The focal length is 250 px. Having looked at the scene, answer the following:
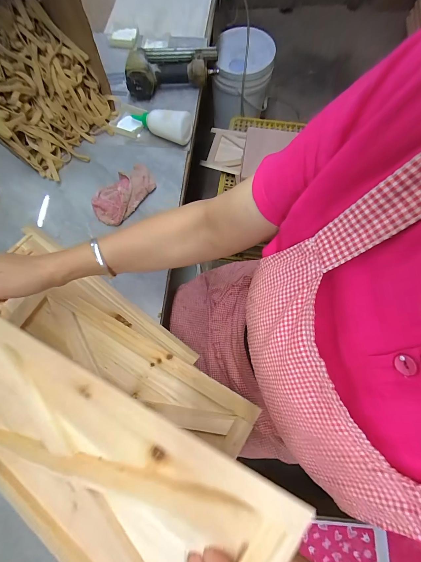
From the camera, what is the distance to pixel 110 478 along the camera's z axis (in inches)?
9.53

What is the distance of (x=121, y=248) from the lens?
33.3cm

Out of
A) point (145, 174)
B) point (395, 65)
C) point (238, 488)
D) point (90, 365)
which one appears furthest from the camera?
point (145, 174)

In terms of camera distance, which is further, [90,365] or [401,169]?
[90,365]

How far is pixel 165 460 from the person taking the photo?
0.733 ft

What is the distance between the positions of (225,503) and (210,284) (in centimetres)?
42.4

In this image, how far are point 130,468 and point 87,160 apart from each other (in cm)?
61.6

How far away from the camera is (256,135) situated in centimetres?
69.1

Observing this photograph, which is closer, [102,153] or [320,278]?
[320,278]

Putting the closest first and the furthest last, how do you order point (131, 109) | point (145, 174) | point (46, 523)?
point (46, 523) → point (145, 174) → point (131, 109)

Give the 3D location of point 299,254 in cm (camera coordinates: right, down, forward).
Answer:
(8.3, -2.5, 23.2)

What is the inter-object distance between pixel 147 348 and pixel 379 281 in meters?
0.339

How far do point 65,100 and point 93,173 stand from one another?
0.156 metres

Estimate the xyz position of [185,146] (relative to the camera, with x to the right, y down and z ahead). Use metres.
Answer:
(-0.061, -0.321, 0.594)

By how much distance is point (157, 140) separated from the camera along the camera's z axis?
59.6 centimetres

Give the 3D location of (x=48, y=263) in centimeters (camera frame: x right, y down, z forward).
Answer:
(-21.0, -2.3, 31.9)

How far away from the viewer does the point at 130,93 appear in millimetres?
618

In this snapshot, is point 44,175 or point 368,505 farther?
point 44,175

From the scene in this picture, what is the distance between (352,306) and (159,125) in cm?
59.2

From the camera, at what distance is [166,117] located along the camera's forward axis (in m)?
0.572

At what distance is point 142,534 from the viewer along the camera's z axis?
24.2cm

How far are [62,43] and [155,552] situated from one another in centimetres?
83.9

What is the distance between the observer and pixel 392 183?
0.162 metres
